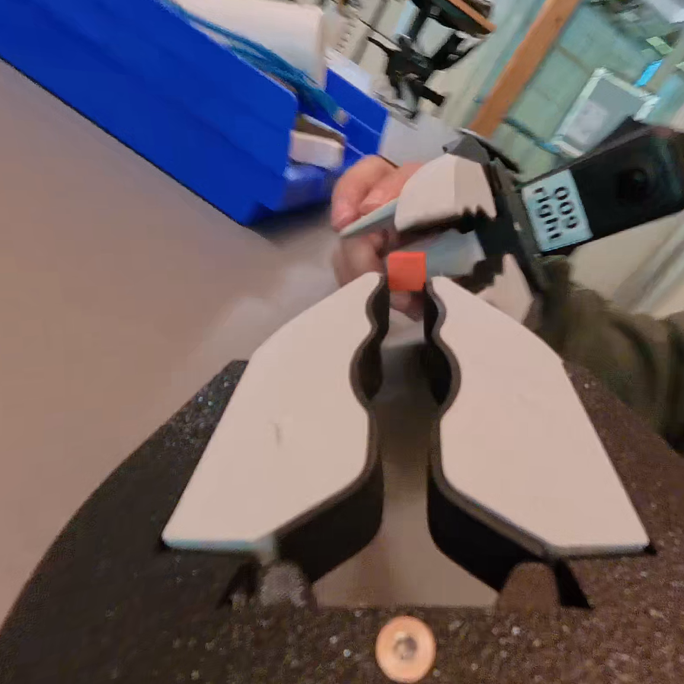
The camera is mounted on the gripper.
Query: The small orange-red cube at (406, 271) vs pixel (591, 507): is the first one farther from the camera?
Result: yes
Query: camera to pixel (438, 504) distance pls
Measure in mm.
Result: 72mm
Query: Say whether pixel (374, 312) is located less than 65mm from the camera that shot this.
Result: no
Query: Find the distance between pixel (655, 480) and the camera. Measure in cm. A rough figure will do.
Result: 7cm
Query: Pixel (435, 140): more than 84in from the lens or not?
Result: no
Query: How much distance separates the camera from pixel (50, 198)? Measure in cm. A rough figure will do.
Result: 28cm
